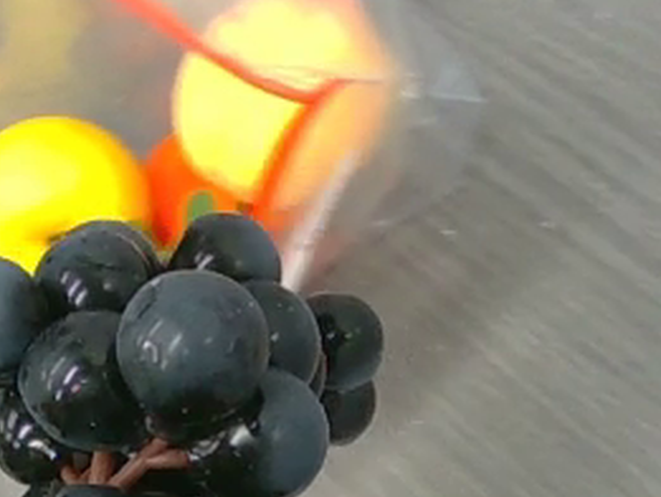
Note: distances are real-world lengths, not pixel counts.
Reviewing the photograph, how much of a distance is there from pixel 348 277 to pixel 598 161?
0.119 metres

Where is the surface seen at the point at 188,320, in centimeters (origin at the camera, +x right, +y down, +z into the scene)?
(-1.7, 0.8, 11.6)

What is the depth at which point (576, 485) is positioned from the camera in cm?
41.7

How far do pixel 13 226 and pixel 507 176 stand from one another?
22.2 centimetres

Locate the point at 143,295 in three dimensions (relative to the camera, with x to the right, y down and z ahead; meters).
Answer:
(-0.023, 0.006, 0.120)

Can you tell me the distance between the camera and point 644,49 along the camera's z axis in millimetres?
487

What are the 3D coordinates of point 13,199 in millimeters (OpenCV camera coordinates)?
(-130, -21, 401)

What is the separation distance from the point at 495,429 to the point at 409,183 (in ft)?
0.400

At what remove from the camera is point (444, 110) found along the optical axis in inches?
19.54

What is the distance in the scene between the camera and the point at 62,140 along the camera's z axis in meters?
0.409

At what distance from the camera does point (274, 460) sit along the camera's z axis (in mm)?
122

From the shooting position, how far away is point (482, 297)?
457mm

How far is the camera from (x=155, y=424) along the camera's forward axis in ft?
0.388

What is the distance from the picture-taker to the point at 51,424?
0.121m

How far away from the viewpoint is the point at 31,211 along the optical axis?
15.75 inches
